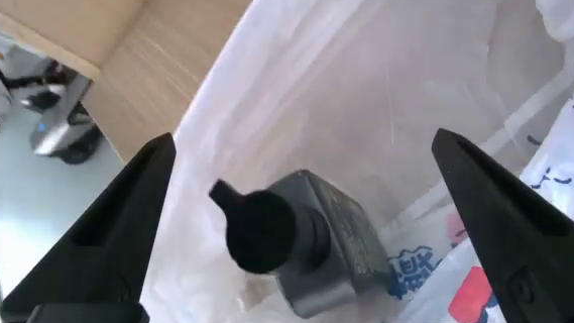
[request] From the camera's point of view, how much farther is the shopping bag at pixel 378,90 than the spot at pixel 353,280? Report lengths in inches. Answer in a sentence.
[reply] Subtracting the depth of the spot at pixel 353,280 from that of the shopping bag at pixel 378,90 gives 4.5in.
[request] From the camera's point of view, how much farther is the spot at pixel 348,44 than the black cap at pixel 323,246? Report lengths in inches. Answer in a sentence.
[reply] Subtracting the depth of the black cap at pixel 323,246 from that of the spot at pixel 348,44 gives 3.3in.
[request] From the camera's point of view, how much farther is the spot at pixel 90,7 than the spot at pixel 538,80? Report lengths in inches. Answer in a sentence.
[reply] Subtracting the depth of the spot at pixel 538,80 from that of the spot at pixel 90,7 gives 8.2in.
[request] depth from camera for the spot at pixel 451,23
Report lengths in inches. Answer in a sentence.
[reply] From the look of it, the spot at pixel 451,23 is 9.0in from the camera.
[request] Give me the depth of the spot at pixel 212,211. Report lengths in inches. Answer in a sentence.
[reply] Looking through the camera, the spot at pixel 212,211 is about 7.9in away.
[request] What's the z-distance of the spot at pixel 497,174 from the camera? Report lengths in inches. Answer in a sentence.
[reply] The spot at pixel 497,174 lies at roughly 3.6in from the camera.
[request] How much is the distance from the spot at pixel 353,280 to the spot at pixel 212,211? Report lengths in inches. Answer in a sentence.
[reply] Going straight from the spot at pixel 353,280 to the spot at pixel 212,211 covers 4.0in.
